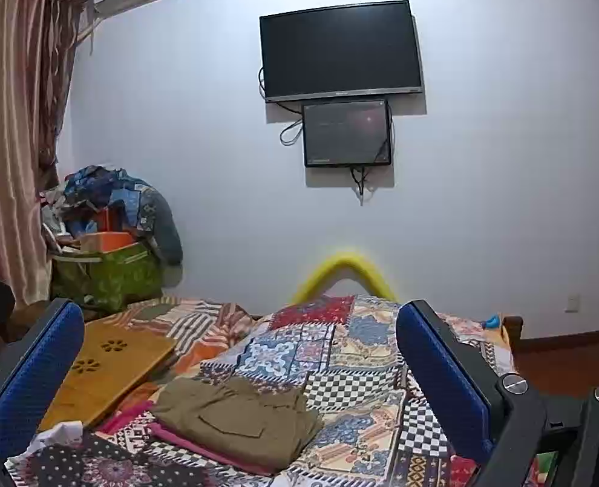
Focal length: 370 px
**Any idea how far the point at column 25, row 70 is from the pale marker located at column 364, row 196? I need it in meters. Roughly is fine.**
Can't see any pale marker.

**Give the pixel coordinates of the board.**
column 110, row 375

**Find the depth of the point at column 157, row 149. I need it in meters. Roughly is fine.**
1.9

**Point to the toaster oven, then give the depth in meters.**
Can't see any toaster oven.

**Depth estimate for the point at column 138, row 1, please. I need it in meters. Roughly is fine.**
1.7

